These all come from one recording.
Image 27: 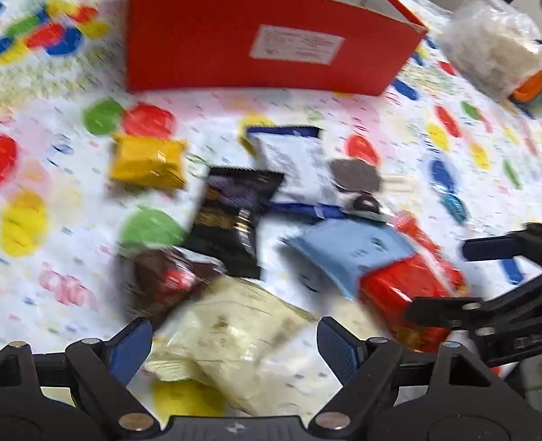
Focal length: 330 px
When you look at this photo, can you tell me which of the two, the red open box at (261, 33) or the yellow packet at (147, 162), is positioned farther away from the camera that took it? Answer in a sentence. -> The red open box is the farther one.
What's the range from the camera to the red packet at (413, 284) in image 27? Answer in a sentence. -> The camera is 21.7 cm from the red packet at (413, 284) in image 27.
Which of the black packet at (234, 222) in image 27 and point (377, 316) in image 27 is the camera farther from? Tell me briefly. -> Point (377, 316) in image 27, I'd say.
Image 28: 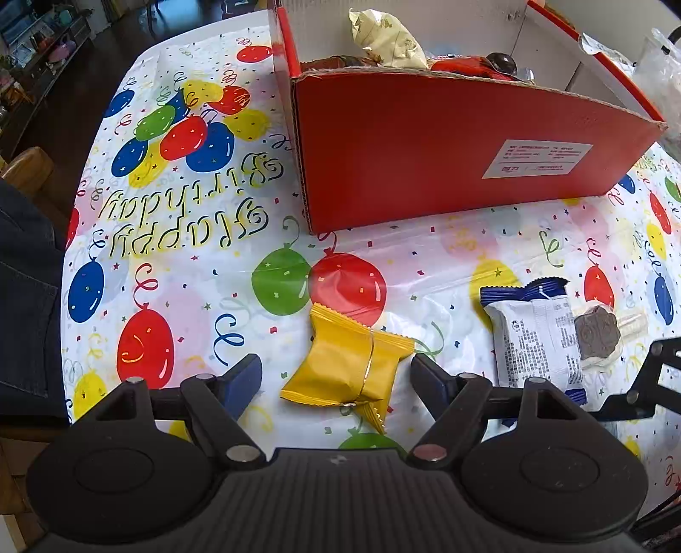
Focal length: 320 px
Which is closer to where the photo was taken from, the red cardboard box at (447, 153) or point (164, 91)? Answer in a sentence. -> The closer one is the red cardboard box at (447, 153).
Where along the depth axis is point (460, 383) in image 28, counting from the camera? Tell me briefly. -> About 10.1 cm.
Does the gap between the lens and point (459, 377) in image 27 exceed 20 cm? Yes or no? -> No.
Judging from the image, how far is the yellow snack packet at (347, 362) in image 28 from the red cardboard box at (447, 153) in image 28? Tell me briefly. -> Approximately 11.0 cm.
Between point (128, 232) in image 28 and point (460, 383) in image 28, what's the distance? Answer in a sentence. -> It's about 22.5 cm.
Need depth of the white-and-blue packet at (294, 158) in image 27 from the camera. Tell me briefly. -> 24.9 cm or so.
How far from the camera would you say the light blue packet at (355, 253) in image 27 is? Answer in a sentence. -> It's about 20.9 cm away.
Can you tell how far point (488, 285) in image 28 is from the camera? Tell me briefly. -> About 17.9 cm from the camera.
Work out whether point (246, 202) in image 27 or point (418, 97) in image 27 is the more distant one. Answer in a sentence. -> Point (418, 97) in image 27 is further.
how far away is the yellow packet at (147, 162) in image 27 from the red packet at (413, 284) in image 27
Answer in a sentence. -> They're about 19.6 cm apart.
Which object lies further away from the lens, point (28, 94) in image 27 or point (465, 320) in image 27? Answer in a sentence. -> I think point (28, 94) in image 27.
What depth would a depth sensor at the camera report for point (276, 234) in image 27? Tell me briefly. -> Roughly 23.1 cm.
